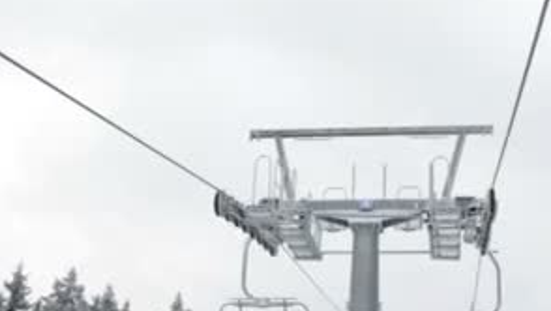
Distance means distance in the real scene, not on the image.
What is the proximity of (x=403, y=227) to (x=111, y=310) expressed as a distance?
133ft

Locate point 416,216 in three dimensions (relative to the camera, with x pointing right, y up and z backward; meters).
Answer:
(2.55, -1.10, -14.57)

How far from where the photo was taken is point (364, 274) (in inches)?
563

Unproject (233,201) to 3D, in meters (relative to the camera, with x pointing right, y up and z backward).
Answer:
(-0.72, -0.81, -14.57)

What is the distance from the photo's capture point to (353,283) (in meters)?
14.2

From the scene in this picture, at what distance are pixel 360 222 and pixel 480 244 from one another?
218 cm

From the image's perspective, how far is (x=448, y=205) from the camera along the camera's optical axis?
14.2 metres

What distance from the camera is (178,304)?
6056 centimetres

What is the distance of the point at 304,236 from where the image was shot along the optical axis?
1489cm

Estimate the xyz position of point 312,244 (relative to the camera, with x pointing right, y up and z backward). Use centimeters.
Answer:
(69, -163, -1505)

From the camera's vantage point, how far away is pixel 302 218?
48.7 feet

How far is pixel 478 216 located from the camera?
13.9 meters

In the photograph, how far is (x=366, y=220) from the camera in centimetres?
1474

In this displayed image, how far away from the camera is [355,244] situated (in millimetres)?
14641
